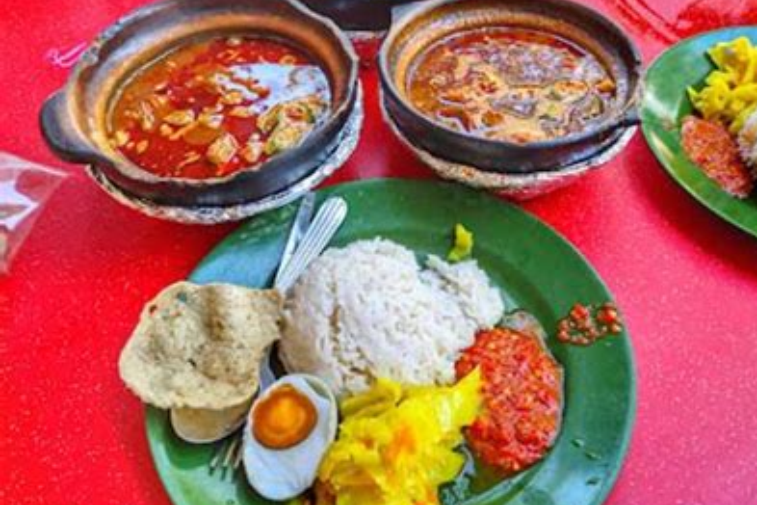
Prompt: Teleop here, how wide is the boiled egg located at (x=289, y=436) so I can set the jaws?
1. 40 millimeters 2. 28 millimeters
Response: 1

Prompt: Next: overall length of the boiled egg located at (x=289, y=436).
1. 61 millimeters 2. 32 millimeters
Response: 1

